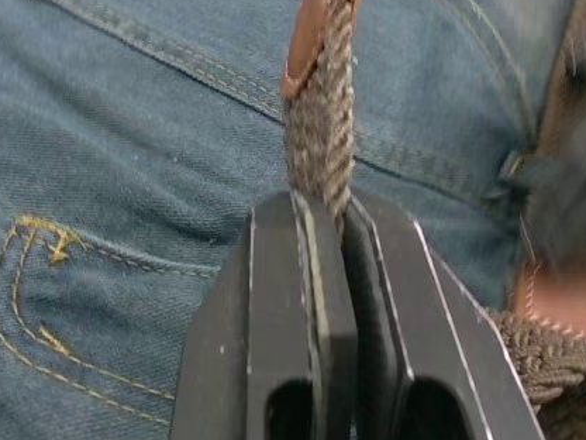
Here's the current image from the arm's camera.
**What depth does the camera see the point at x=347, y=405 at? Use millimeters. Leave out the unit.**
65

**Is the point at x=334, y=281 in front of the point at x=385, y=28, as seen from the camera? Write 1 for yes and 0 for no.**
1

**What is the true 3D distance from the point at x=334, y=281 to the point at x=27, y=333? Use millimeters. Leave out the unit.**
99

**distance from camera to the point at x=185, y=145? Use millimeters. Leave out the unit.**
178

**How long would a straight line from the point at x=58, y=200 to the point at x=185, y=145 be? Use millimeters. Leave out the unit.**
43

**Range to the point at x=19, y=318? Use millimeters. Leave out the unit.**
137

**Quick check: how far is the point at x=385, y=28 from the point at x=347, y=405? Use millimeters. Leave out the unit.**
195

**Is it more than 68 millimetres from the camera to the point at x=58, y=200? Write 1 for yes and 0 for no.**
1

